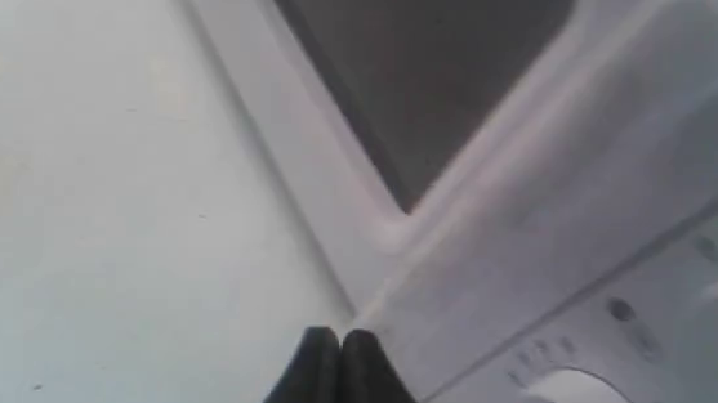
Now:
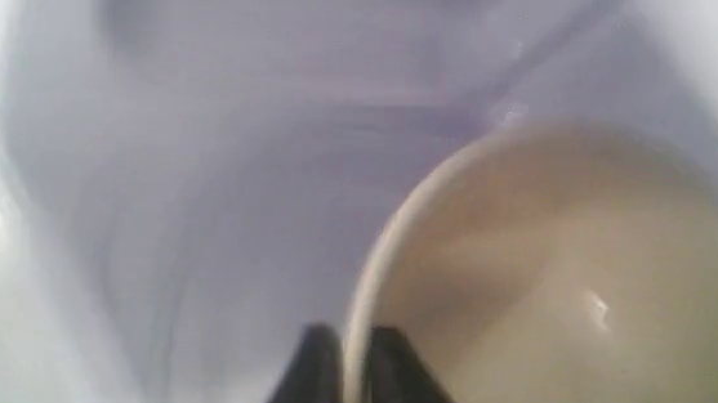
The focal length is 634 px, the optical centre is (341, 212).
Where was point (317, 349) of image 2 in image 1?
on the gripper
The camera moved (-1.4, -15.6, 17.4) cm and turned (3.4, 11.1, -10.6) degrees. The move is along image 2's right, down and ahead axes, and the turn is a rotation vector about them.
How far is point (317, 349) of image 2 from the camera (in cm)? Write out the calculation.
Same point in image 1: it moves with the camera, so can't triangulate
Estimated depth ≈ 10.5 cm
